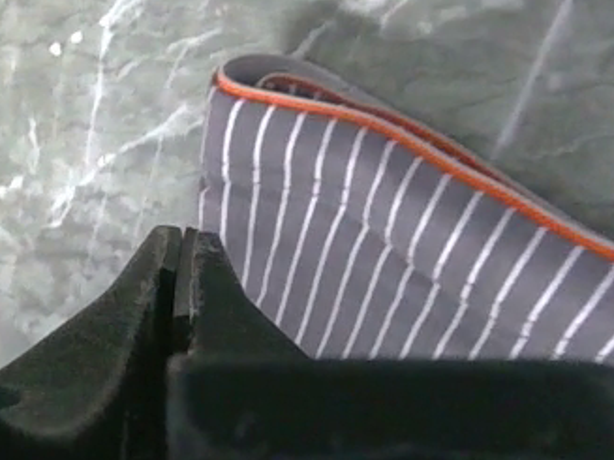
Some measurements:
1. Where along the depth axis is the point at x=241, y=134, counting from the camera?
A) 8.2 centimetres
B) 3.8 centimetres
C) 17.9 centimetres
C)
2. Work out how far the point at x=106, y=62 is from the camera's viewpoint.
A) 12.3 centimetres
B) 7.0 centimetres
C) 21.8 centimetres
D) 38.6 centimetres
C)
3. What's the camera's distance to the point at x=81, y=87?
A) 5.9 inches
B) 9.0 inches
B)
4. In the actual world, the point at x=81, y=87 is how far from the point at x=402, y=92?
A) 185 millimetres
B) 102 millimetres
B)
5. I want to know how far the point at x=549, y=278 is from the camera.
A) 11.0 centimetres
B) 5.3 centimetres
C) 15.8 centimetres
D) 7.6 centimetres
C)
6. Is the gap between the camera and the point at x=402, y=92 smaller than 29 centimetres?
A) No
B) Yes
B)
